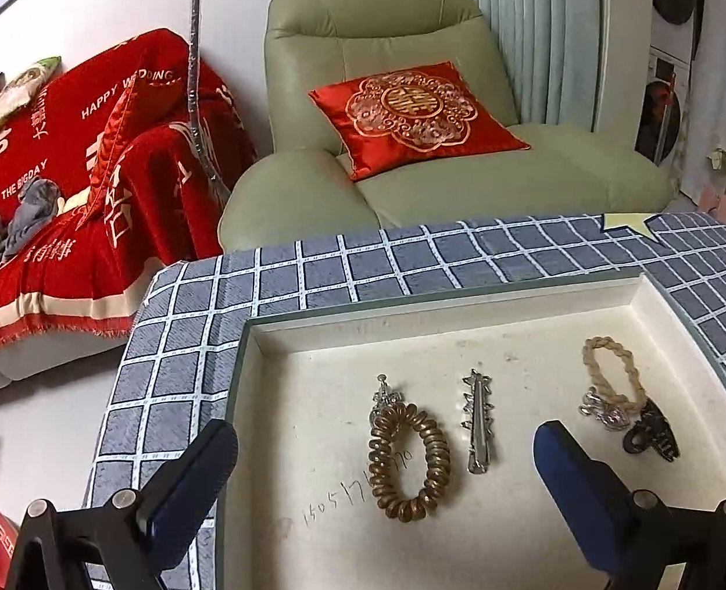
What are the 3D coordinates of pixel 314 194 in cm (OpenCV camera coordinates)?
(-8.1, -16.5, 57.0)

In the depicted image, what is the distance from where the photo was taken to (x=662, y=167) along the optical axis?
4.648 feet

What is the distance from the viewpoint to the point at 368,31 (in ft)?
2.879

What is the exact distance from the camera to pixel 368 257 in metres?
0.312

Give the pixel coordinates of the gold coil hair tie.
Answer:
(409, 459)

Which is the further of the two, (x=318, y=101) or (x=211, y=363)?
(x=318, y=101)

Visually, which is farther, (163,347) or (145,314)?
(145,314)

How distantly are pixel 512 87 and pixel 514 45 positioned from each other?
0.539ft

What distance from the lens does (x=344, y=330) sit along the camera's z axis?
22.1 cm

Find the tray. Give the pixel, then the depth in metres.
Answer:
[497,303], 0.219 metres

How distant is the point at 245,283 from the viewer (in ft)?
0.984

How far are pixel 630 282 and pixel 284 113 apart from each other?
0.974 metres

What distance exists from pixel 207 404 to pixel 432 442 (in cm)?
14.2

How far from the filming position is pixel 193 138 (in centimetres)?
61.0

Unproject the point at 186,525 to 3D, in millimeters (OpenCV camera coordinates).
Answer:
(-45, 56, 68)

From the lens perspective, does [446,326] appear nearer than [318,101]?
Yes

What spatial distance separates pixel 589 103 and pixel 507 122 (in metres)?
0.292

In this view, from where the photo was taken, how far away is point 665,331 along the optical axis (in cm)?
18.9

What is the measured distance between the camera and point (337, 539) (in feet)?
0.454
